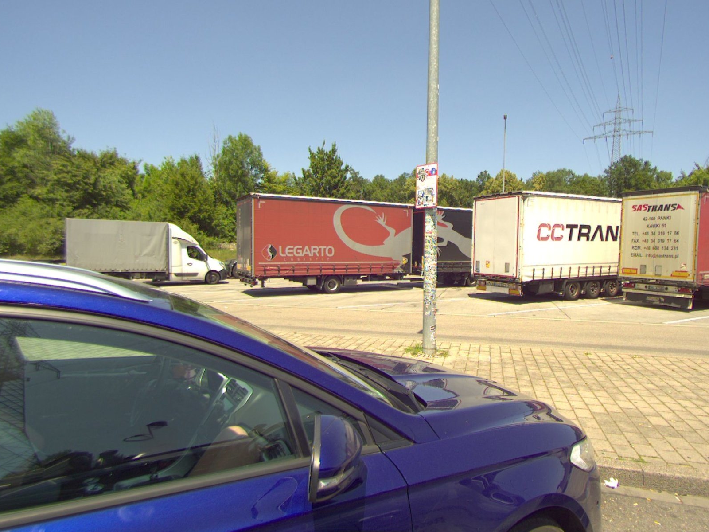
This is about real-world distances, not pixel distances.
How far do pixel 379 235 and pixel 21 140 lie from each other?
43.6m

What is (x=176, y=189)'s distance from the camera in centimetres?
3736

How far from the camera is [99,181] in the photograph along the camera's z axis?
41.3 meters

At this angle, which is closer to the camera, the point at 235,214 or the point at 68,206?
the point at 235,214

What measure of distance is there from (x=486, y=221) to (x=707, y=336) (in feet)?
28.6

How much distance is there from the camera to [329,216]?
18959mm

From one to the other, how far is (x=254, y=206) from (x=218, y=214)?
85.9 feet

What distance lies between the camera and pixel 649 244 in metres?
14.9

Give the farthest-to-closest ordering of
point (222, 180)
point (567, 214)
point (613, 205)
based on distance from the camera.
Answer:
point (222, 180) → point (613, 205) → point (567, 214)

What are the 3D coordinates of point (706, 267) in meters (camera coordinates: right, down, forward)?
(11.90, 0.03, 14.25)

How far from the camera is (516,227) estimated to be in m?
15.6

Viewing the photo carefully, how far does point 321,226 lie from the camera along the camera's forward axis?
18.8 meters

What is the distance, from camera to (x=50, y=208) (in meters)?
36.5

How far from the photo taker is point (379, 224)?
66.3 ft

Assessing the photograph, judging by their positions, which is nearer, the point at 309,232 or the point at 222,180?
the point at 309,232

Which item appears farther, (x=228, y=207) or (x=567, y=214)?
(x=228, y=207)

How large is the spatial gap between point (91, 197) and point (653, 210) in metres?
39.5

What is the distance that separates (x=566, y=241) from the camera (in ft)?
55.3

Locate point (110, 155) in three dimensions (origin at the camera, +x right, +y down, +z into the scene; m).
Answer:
(-24.63, -10.71, 45.28)

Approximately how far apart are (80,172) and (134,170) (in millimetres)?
11622

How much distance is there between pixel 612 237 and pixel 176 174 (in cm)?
3356

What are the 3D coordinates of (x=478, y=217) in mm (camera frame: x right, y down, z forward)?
(4981, -1875, 17295)

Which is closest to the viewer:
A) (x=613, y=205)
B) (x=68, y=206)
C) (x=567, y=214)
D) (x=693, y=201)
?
(x=693, y=201)
